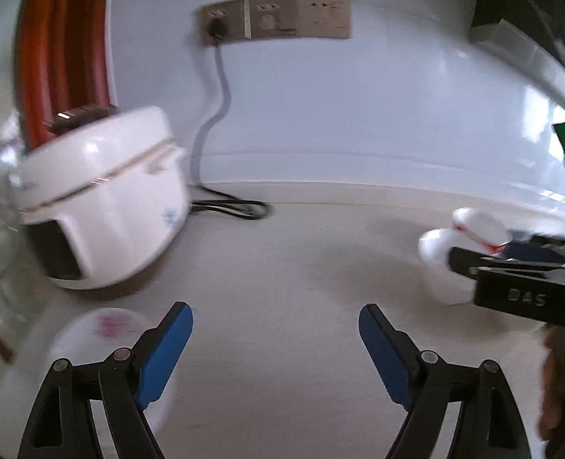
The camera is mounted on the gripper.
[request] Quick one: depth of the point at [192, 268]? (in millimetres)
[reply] Approx. 310 millimetres
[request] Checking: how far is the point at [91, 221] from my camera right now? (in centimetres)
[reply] Approx. 18.6 centimetres
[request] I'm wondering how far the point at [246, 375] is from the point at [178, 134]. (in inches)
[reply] Approx. 16.3 inches
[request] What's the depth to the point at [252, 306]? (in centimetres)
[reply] Approx. 25.8 centimetres
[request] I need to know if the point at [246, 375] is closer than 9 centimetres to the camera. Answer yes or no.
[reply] No
